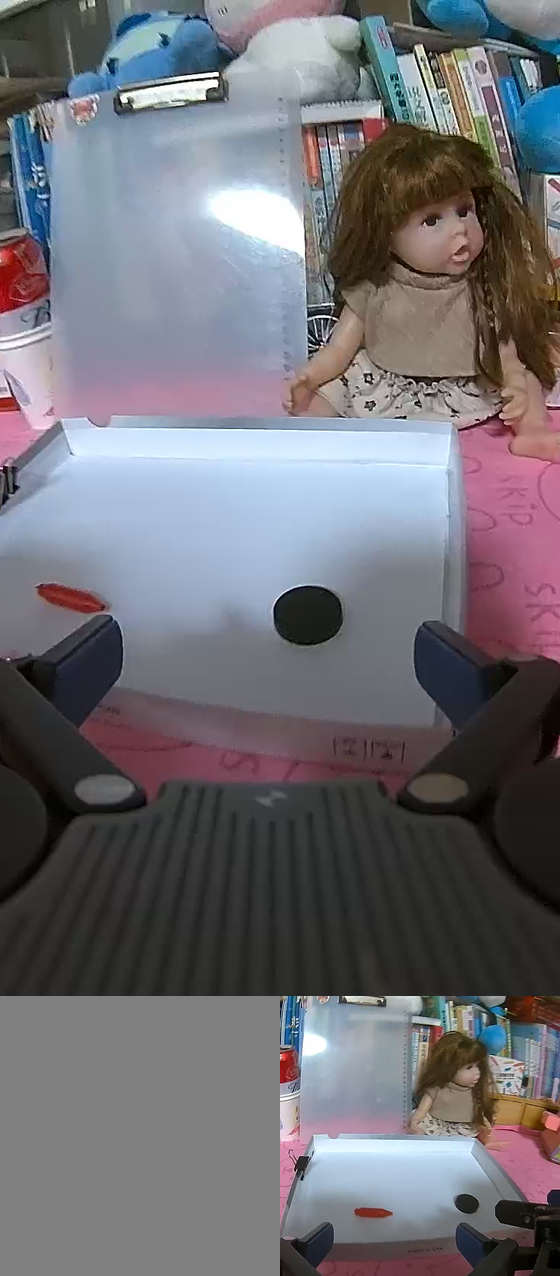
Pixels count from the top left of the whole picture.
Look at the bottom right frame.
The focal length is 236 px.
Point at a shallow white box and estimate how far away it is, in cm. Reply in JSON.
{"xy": [492, 1162], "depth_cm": 36.9}
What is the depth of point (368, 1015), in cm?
40.3
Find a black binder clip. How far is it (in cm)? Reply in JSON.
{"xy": [302, 1166], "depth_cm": 30.3}
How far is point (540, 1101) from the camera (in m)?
0.576
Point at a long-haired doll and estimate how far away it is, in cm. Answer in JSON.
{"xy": [455, 1096], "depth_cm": 45.0}
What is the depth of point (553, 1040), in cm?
50.1
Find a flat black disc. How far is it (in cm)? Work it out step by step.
Pixel: (465, 1203)
Opposite edges: (454, 1197), (477, 1209)
Apparent span = √((477 - 454)² + (1209 - 1197)²) = 26 px
Real span ≈ 3.6 cm
Distance = focal length × real span / apparent span = 236 × 3.6 / 26 = 32.7 cm
